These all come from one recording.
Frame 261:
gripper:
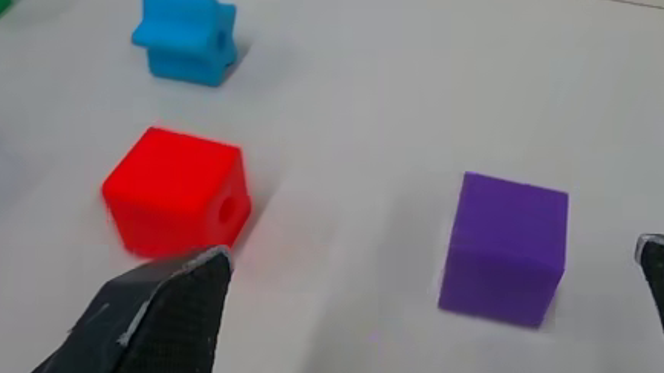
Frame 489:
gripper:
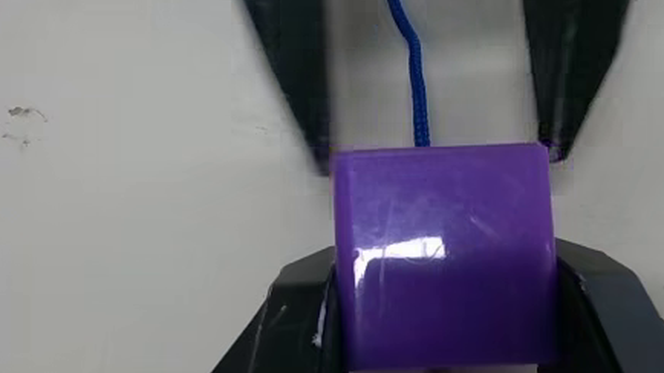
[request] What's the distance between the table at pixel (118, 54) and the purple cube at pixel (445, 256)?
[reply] roughly 3.2 inches
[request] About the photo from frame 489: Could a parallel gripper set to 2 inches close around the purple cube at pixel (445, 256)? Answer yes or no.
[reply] yes
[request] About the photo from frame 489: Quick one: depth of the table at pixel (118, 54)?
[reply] roughly 4.6 inches
